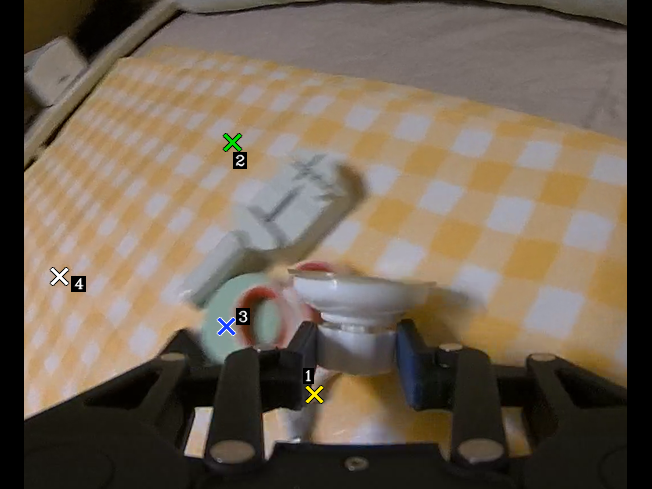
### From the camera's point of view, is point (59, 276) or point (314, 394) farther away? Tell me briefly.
Out of point (314, 394) and point (59, 276), the one further from the camera is point (59, 276).

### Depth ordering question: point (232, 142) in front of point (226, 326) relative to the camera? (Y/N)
N

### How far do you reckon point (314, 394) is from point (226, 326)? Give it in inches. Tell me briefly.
Point (314, 394) and point (226, 326) are 2.3 in apart.

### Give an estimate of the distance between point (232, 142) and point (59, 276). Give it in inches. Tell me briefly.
Straight-line distance, point (232, 142) to point (59, 276): 7.5 in.

